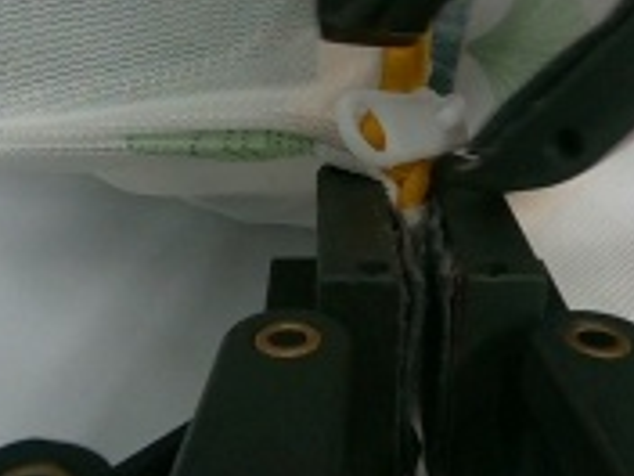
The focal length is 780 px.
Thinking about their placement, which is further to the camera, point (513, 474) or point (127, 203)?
point (127, 203)

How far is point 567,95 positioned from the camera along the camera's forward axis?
104 mm

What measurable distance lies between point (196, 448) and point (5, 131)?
0.060 m

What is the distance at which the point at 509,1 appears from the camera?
0.667 ft

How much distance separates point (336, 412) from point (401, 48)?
0.050 metres

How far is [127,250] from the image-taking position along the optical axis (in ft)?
0.569

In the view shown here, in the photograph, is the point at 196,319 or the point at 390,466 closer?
the point at 390,466

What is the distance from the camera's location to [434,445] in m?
0.085

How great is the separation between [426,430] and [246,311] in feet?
0.288

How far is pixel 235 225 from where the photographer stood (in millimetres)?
177

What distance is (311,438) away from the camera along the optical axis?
0.202 feet

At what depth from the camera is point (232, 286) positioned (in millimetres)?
172

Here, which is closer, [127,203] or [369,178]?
[369,178]

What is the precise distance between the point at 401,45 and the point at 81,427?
4.15 inches

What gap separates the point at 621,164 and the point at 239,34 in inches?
4.58

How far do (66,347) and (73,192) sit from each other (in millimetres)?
36

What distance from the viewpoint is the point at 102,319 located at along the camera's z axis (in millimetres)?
167

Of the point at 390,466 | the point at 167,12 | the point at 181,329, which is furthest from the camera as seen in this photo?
the point at 181,329

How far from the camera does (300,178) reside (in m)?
0.111

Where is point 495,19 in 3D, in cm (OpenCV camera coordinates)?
(4.7, -5.7, 20.1)

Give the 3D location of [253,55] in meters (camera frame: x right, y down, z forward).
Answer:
(-0.008, -0.023, 0.099)

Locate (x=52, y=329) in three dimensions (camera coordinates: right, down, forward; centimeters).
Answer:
(-5.6, 1.9, 16.6)

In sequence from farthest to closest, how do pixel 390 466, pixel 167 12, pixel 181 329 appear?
pixel 181 329 > pixel 167 12 > pixel 390 466
